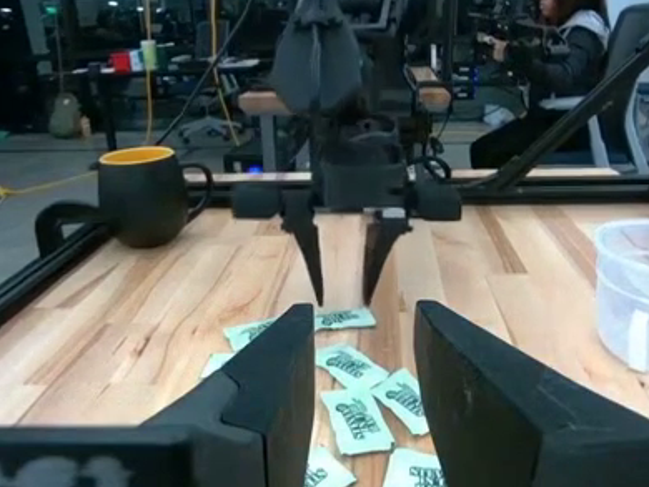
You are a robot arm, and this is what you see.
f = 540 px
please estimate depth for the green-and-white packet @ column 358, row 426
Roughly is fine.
34 centimetres, roughly.
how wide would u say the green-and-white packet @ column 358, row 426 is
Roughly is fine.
Around 3 centimetres, I'd say.
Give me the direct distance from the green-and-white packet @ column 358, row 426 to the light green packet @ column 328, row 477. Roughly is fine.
5 centimetres
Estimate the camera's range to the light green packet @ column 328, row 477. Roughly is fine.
Its depth is about 30 centimetres.
